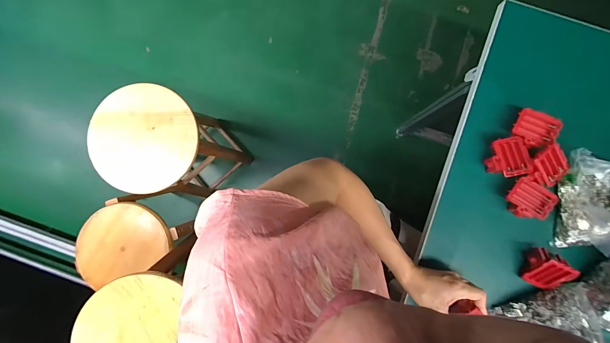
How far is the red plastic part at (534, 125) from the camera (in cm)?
45.8
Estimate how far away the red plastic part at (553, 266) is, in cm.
48.1
